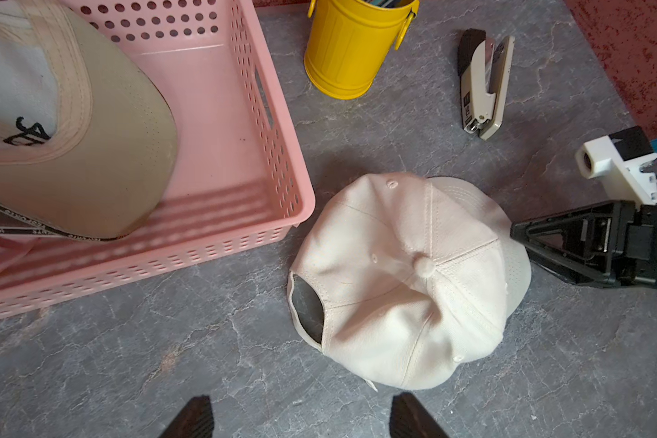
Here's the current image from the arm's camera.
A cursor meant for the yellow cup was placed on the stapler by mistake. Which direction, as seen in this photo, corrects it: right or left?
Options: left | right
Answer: left
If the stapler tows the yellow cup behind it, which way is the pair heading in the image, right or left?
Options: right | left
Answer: right
